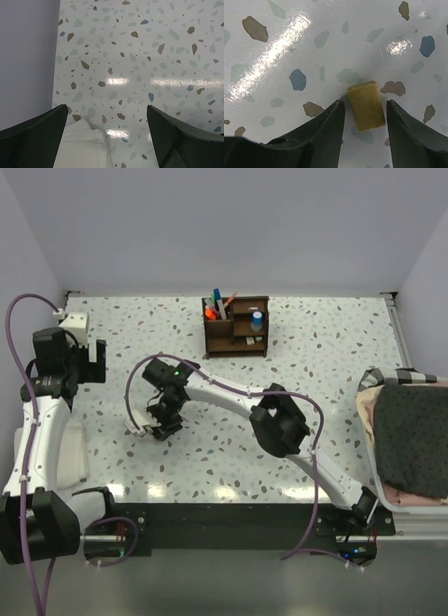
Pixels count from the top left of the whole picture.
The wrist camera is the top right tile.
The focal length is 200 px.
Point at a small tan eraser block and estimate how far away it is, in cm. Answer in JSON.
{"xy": [365, 105], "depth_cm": 14.1}
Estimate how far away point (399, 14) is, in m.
0.14
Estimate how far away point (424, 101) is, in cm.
15.8
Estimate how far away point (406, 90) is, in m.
0.16
